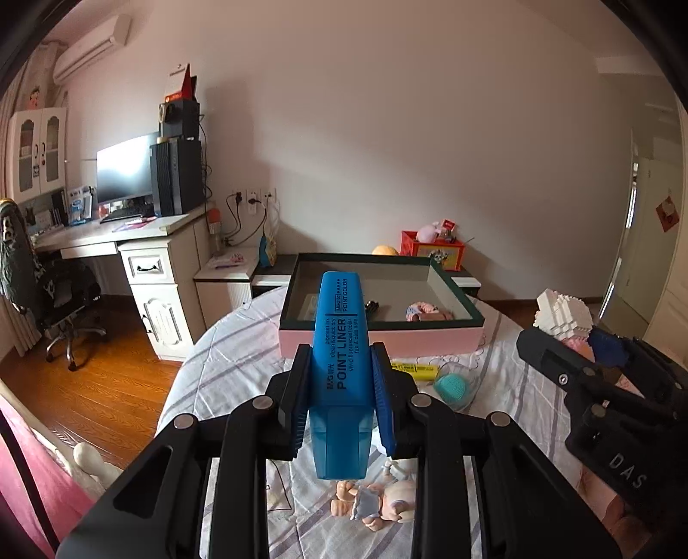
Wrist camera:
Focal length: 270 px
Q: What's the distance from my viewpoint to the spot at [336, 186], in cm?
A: Approx. 135.7cm
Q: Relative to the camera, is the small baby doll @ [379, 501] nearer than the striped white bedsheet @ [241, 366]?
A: Yes
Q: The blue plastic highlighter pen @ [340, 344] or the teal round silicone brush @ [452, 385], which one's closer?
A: The blue plastic highlighter pen
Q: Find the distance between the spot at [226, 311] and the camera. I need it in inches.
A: Approx. 47.8in
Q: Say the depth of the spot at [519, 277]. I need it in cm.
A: Approx. 168.6cm
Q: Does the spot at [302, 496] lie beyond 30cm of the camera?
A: No
